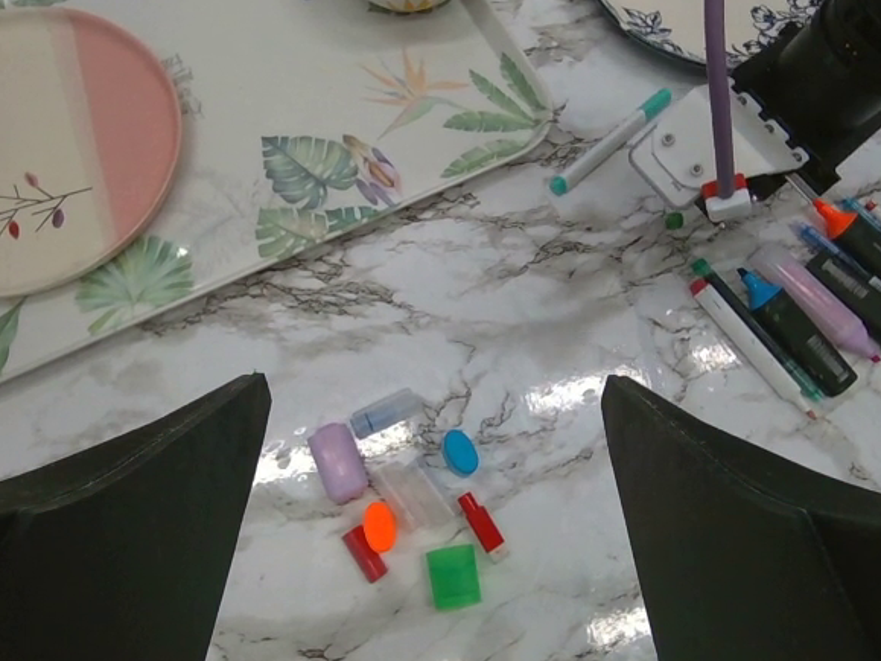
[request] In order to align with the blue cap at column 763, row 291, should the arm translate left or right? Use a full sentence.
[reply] For alignment with the blue cap at column 763, row 291, the direction of travel is right.
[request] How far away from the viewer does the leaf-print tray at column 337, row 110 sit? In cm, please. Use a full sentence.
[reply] The estimated depth of the leaf-print tray at column 337, row 110 from the camera is 41.7 centimeters.
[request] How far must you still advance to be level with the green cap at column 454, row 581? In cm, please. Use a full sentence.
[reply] The gripper's remaining advance to be level with the green cap at column 454, row 581 is 1.5 centimeters.
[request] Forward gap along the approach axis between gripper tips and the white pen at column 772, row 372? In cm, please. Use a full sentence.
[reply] Depth-wise, along the approach, the white pen at column 772, row 372 lies in front of the fingers by 13.2 centimeters.
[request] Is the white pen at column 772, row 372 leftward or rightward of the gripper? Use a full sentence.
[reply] The white pen at column 772, row 372 lies to the gripper's right.
